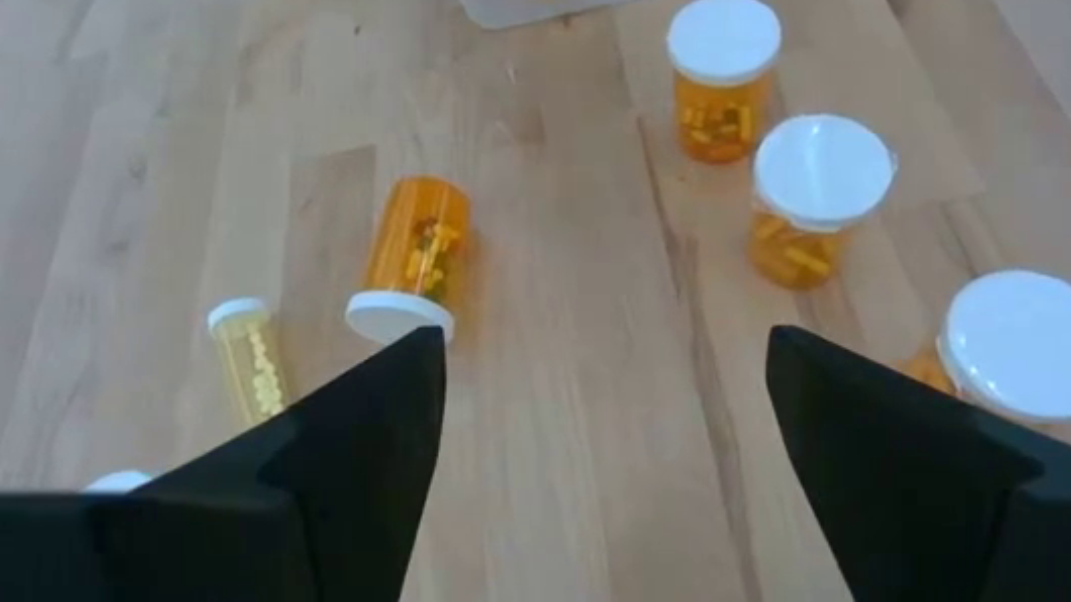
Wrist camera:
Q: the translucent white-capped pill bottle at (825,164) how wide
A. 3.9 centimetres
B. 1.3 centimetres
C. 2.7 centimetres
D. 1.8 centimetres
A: A
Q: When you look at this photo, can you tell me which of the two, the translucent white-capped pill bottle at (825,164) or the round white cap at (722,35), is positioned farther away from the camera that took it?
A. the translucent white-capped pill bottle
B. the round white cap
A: B
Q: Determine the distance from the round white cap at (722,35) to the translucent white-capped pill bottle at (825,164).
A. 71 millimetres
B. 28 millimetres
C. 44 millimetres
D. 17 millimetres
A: A
